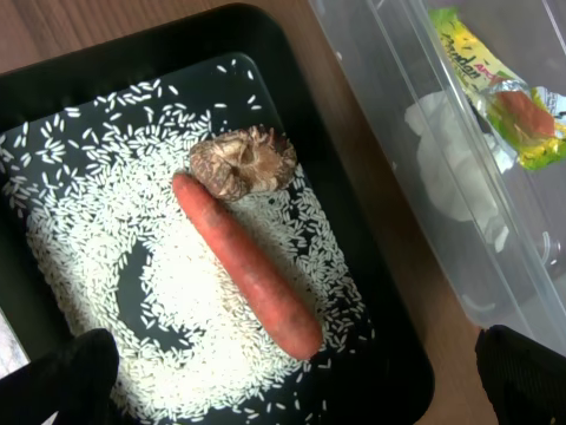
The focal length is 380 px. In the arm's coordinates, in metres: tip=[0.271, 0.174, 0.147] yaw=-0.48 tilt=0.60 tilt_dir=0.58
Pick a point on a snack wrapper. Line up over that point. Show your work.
Snack wrapper: at (533, 116)
Going straight down, the gripper lands at: (219, 279)
Offset right in the image ≈ 0.176 m
Offset up in the image ≈ 0.102 m
Image right, in the arm's axes = (cos(yaw), sin(yaw)) = (cos(-0.48), sin(-0.48)) = (0.887, -0.462)
Image up, in the arm's axes = (-sin(yaw), cos(yaw)) = (0.462, 0.887)
Move = offset right × image right + offset up × image up = 0.176 × (0.887, -0.462) + 0.102 × (0.462, 0.887) = (0.203, 0.009) m
New position = tip + move = (0.271, 0.174) + (0.203, 0.009) = (0.474, 0.183) m
Length of the move = √(0.203² + 0.009²) = 0.203 m
Lined up to begin with (within 0.02 m)? 0.203 ≥ 0.02, so no
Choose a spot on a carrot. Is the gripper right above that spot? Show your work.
Carrot: at (289, 322)
Going straight down, the gripper lands at: (219, 279)
Offset right in the image ≈ 0.037 m
Offset up in the image ≈ -0.024 m
Image right, in the arm's axes = (cos(yaw), sin(yaw)) = (cos(-0.48), sin(-0.48)) = (0.887, -0.462)
Image up, in the arm's axes = (-sin(yaw), cos(yaw)) = (0.462, 0.887)
Move = offset right × image right + offset up × image up = 0.037 × (0.887, -0.462) + (-0.024) × (0.462, 0.887) = (0.022, -0.038) m
New position = tip + move = (0.271, 0.174) + (0.022, -0.038) = (0.293, 0.136) m
Length of the move = √(0.022² + (-0.038)²) = 0.044 m
Lined up (within 0.02 m)? 0.044 ≥ 0.02, so no
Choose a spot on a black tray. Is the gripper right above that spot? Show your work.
Black tray: at (25, 95)
Going straight down, the gripper lands at: (219, 279)
Offset right in the image ≈ -0.104 m
Offset up in the image ≈ 0.098 m
Image right, in the arm's axes = (cos(yaw), sin(yaw)) = (cos(-0.48), sin(-0.48)) = (0.887, -0.462)
Image up, in the arm's axes = (-sin(yaw), cos(yaw)) = (0.462, 0.887)
Move = offset right × image right + offset up × image up = -0.104 × (0.887, -0.462) + 0.098 × (0.462, 0.887) = (-0.047, 0.135) m
New position = tip + move = (0.271, 0.174) + (-0.047, 0.135) = (0.224, 0.309) m
Length of the move = √((-0.047)² + 0.135²) = 0.143 m
Lined up (within 0.02 m)? 0.143 ≥ 0.02, so no
